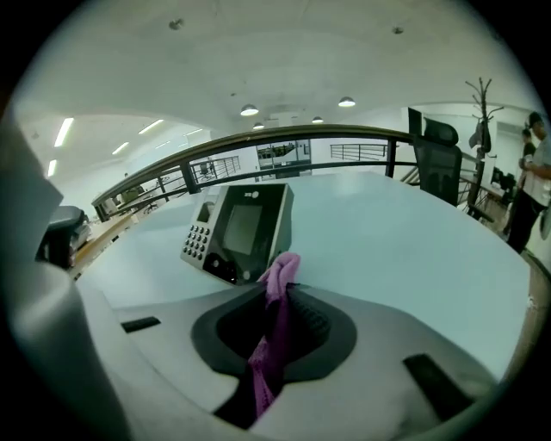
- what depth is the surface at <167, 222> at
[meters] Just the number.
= 0.366
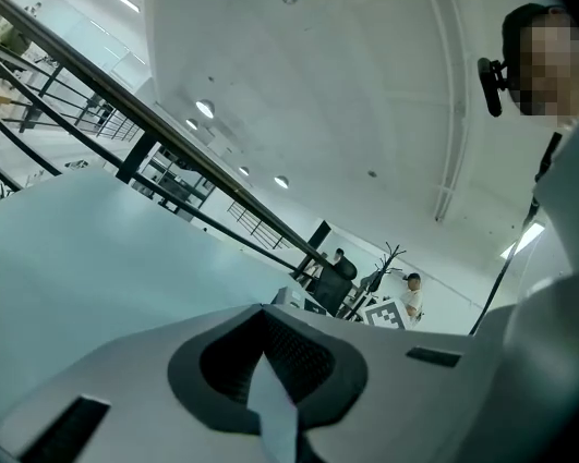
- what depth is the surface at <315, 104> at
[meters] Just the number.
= 2.613
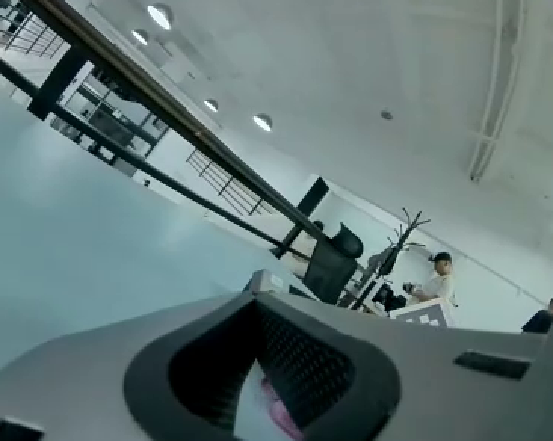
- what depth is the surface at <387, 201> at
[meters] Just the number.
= 4.799
